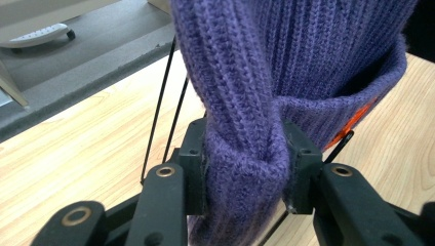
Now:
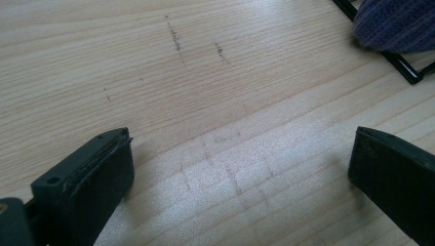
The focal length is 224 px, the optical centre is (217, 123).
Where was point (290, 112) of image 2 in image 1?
out of view
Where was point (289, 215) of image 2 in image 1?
out of view
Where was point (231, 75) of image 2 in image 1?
out of view
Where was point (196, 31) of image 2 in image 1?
out of view
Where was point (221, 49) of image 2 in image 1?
out of view
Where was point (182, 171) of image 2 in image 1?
out of view
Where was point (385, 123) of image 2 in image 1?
out of view
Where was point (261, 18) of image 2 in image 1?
out of view
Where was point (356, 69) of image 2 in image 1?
out of view
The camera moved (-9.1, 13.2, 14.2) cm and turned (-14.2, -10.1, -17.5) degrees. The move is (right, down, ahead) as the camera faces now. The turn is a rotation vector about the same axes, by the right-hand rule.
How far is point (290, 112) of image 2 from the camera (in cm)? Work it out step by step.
In image 1: out of view, so can't triangulate
Depth ≈ 11.4 cm
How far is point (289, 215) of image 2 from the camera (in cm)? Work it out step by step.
In image 1: out of view, so can't triangulate
Depth ≈ 9.5 cm
